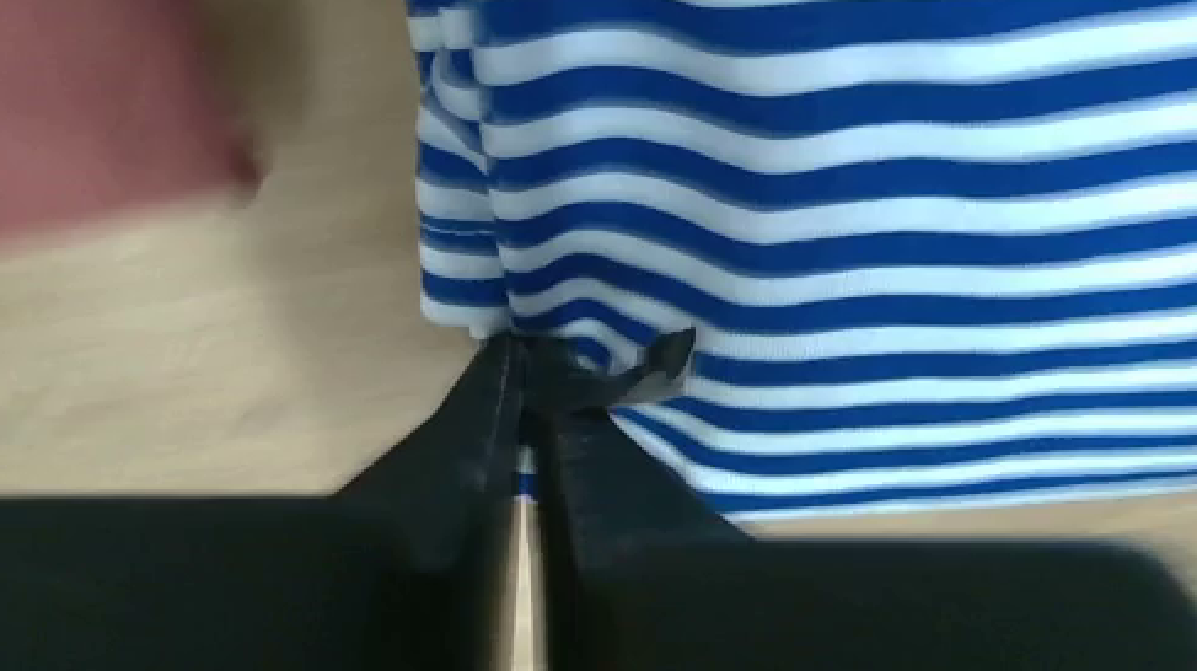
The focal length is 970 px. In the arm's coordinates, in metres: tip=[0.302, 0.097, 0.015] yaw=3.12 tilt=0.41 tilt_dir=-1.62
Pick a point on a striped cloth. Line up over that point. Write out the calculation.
Striped cloth: at (868, 3)
Going straight down, the gripper lands at: (524, 344)
Gap right in the picture ≈ 0.039 m
Gap up in the picture ≈ 0.060 m
Picture right, in the arm's axes = (cos(yaw), sin(yaw)) = (cos(3.12), sin(3.12)) = (-1.000, 0.022)
Picture up, in the arm's axes = (-sin(yaw), cos(yaw)) = (-0.022, -1.000)
Move = gap right · picture right + gap up · picture up = 0.039 · (-1.000, 0.022) + 0.060 · (-0.022, -1.000) = (-0.040, -0.059) m
Target = tip + move = (0.302, 0.097) + (-0.040, -0.059) = (0.262, 0.038) m
Length of the move = √((-0.040)² + (-0.059)²) = 0.071 m
Lined up to begin with (within 0.02 m)? 0.071 ≥ 0.02, so no
